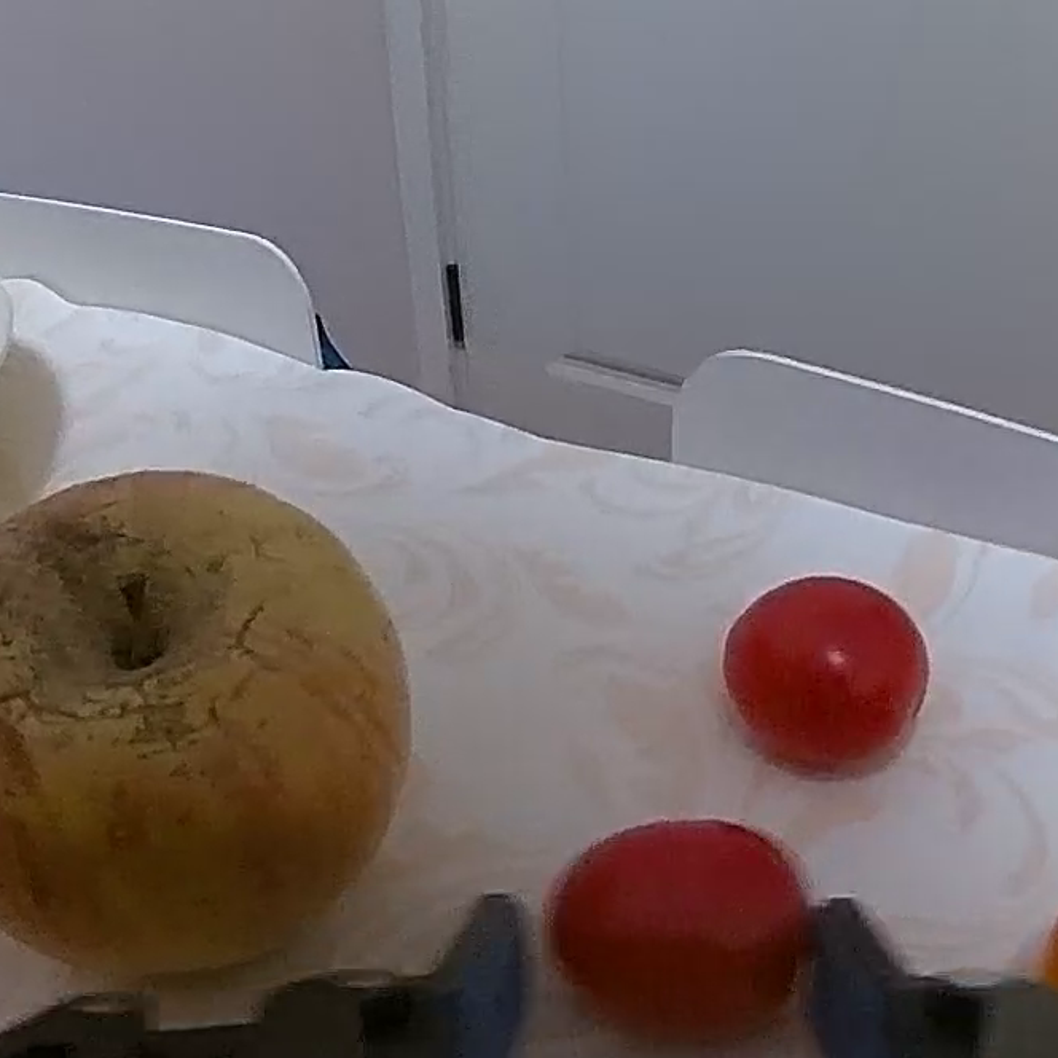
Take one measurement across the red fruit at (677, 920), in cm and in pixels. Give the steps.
True span ~ 2.8 cm
Edge pixels: (677, 821), (677, 1039)
Apparent span = 1039 - 821 = 218 px
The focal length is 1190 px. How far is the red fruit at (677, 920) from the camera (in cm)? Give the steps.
Depth = focal length * true span / apparent span = 1190 * 2.8 / 218 = 15.3 cm
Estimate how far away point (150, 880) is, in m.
0.129
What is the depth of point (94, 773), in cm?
12.5
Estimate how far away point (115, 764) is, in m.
0.126
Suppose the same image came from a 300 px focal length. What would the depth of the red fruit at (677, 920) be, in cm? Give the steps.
Depth = focal length * true span / apparent span = 300 * 2.8 / 218 = 3.9 cm
